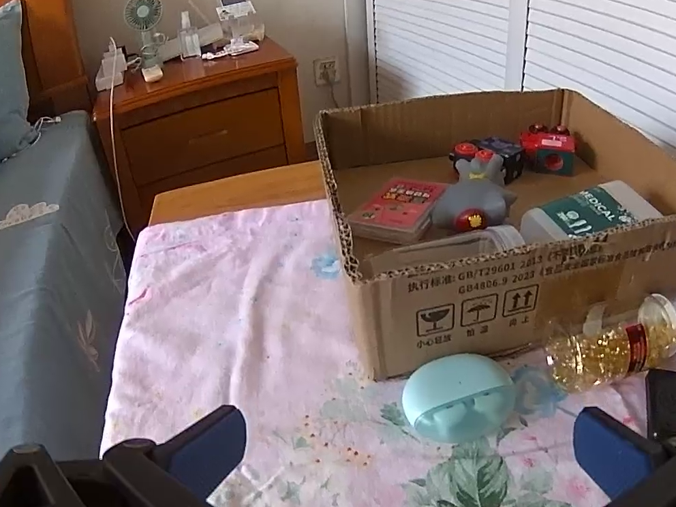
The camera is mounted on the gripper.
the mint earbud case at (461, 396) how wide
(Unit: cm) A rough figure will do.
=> 5 centimeters, roughly.
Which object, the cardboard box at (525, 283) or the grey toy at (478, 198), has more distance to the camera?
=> Probably the grey toy.
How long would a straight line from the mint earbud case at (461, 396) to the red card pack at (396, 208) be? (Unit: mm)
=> Just about 145 millimeters.
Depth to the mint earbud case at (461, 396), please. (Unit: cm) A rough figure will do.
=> The camera is 22 centimeters from the mint earbud case at (461, 396).
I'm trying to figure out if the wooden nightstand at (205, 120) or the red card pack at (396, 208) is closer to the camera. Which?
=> It's the red card pack.
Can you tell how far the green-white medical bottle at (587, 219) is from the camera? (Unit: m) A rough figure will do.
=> The depth is 0.27 meters.
